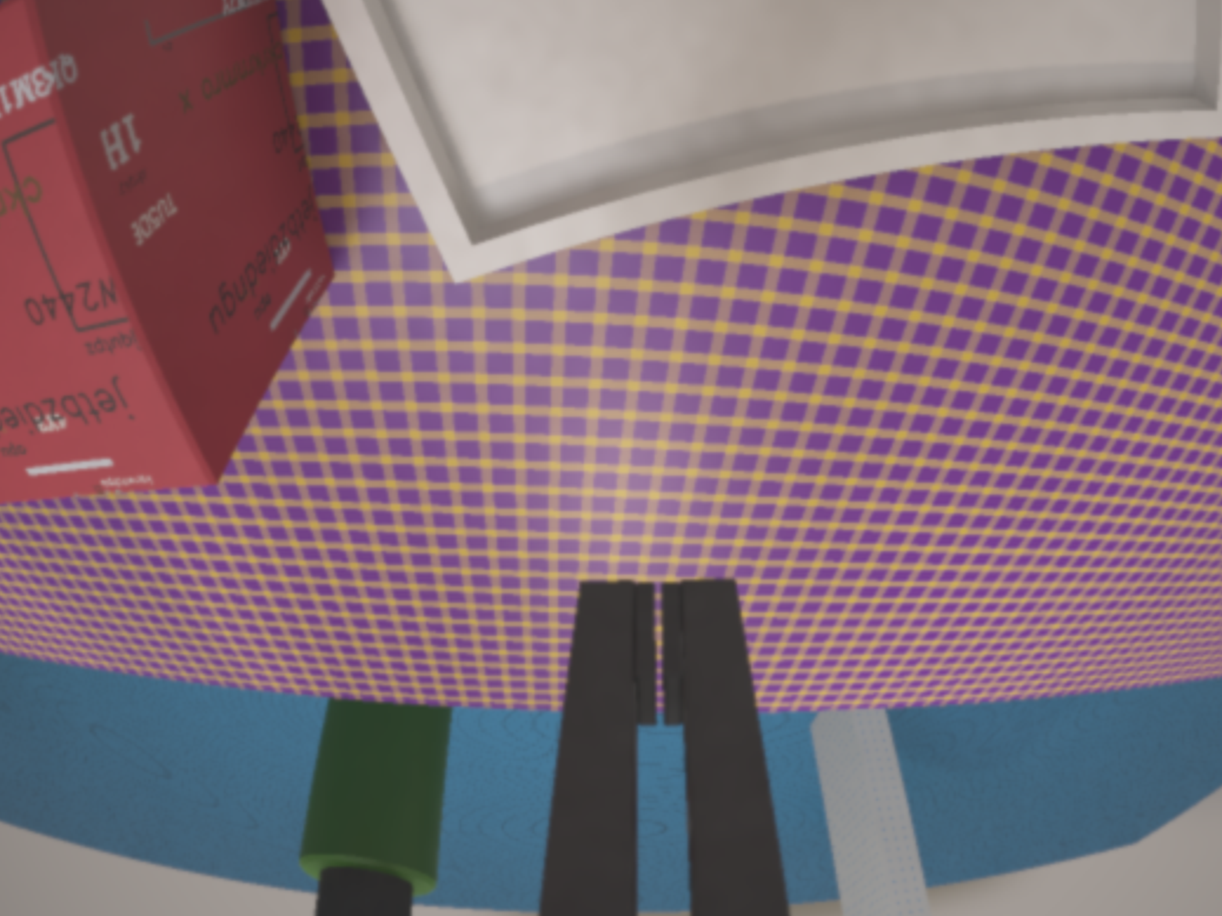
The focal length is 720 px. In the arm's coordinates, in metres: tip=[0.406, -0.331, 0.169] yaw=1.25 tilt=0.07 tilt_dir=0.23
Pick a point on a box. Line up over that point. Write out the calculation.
Box: at (109, 231)
Going straight down, the gripper lands at: (639, 304)
Gap right in the picture ~ -0.062 m
Gap up in the picture ~ 0.052 m
Picture right, in the arm's axes = (cos(yaw), sin(yaw)) = (cos(1.25), sin(1.25)) = (0.315, 0.949)
Picture up, in the arm's axes = (-sin(yaw), cos(yaw)) = (-0.949, 0.315)
Move = gap right * picture right + gap up * picture up = -0.062 * (0.315, 0.949) + 0.052 * (-0.949, 0.315) = (-0.069, -0.042) m
Goal = tip + move = (0.406, -0.331) + (-0.069, -0.042) = (0.337, -0.373) m
Distance to move = sqrt((-0.069)**2 + (-0.042)**2) = 0.081 m
Already lined up (within 0.02 m)? 0.081 >= 0.02, so no
